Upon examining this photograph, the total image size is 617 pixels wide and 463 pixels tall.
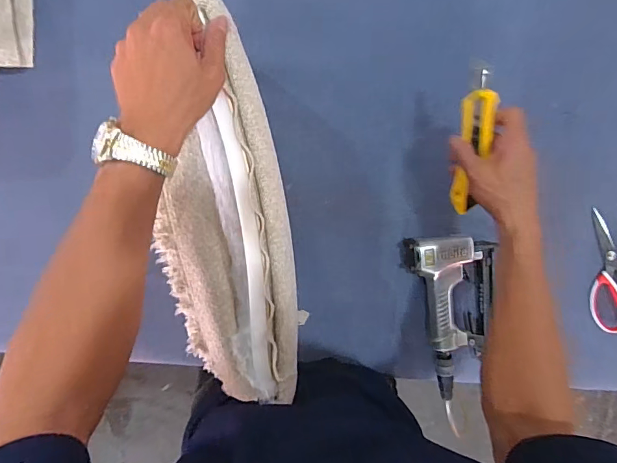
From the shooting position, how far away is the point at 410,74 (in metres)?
0.582

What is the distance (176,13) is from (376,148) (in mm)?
331

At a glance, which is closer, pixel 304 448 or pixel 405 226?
pixel 304 448

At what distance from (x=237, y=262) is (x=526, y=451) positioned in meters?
0.311

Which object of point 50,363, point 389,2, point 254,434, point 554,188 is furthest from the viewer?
point 554,188

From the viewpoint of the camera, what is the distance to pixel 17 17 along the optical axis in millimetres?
585

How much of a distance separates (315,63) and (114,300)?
1.369ft

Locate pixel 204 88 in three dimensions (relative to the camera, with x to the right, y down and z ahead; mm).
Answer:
(-85, -118, 356)

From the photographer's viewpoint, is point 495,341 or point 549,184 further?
point 549,184

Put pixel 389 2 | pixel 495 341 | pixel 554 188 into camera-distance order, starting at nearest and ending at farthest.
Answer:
1. pixel 495 341
2. pixel 389 2
3. pixel 554 188

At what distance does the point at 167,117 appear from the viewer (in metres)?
0.342

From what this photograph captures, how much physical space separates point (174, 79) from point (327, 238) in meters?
0.356

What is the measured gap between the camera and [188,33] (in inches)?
13.70

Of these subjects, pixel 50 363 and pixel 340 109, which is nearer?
pixel 50 363

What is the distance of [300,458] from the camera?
31.1cm

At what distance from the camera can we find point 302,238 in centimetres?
64.8

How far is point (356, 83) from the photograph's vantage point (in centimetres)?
58.9

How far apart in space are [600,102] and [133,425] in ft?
5.378

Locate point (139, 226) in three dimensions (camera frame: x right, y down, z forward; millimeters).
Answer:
(-134, -3, 344)

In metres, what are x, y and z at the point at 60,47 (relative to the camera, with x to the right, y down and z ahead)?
(-0.336, -0.249, 0.596)

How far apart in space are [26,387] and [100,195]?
140mm

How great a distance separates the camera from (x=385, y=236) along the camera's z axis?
2.052ft

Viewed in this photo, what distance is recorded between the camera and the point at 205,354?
0.437m
